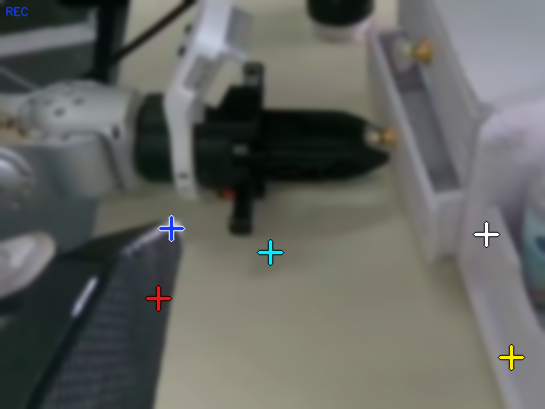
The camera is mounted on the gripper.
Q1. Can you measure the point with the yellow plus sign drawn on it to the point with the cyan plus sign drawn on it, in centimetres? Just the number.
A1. 14.3

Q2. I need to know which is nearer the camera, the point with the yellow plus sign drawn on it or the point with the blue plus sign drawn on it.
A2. point with the blue plus sign drawn on it

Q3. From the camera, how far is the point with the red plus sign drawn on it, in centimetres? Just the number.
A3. 9.2

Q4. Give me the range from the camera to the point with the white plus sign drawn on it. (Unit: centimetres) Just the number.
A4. 28.2

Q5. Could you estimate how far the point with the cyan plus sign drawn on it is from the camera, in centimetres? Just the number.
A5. 35.6

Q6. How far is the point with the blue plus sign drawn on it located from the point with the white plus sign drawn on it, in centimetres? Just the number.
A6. 21.7

